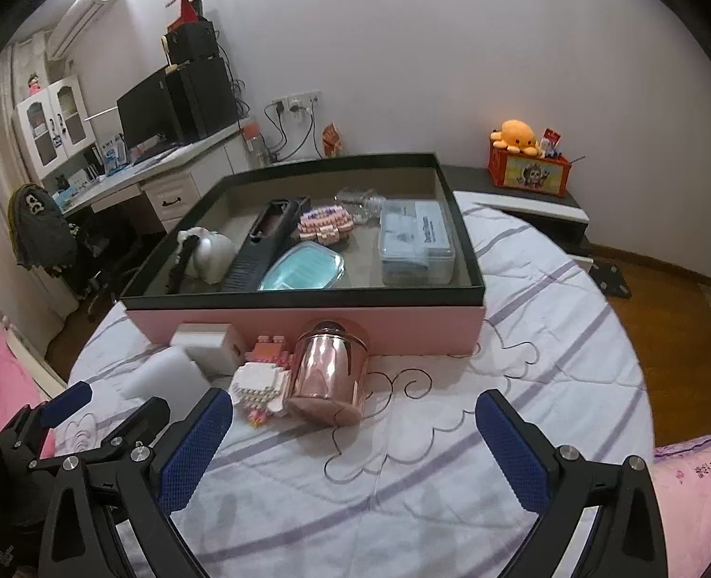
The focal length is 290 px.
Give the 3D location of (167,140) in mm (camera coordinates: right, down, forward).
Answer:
(-1029, -848, 1213)

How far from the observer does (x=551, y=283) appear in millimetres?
215

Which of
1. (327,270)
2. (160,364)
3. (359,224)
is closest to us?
(160,364)

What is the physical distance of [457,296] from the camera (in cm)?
15.1

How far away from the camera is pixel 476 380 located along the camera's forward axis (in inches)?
6.58

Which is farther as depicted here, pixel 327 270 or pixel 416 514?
pixel 327 270

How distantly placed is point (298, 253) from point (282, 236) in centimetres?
5.4

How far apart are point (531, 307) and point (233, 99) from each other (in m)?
1.46

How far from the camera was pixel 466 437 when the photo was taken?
5.57 inches

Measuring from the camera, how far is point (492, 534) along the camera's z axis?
0.315 ft

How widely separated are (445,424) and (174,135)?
1711 mm

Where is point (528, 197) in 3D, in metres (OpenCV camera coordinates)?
(0.669, -0.365, 0.952)

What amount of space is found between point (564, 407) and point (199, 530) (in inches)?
9.44

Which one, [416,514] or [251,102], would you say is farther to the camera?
[251,102]

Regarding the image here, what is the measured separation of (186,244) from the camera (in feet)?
0.78

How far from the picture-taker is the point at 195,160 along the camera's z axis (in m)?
0.91

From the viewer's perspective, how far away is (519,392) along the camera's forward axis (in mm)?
155

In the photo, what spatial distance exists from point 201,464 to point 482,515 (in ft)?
0.45

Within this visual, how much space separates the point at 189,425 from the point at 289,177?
33.1 centimetres

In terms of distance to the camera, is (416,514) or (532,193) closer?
(416,514)

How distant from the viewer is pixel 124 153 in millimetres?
1372

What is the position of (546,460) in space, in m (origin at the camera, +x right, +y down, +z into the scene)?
(0.054, 0.047, 0.058)

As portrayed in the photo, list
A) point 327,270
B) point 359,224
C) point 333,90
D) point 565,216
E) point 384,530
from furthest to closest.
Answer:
point 333,90 > point 565,216 > point 359,224 > point 327,270 > point 384,530
